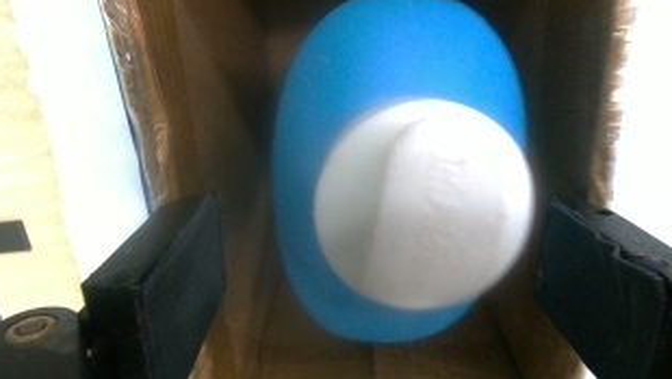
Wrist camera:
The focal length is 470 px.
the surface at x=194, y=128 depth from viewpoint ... 5 inches
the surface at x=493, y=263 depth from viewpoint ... 3 inches
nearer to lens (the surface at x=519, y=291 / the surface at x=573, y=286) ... the surface at x=573, y=286
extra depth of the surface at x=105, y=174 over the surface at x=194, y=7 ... 6 inches
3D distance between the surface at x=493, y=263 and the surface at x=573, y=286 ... 1 inch
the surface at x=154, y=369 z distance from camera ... 3 inches
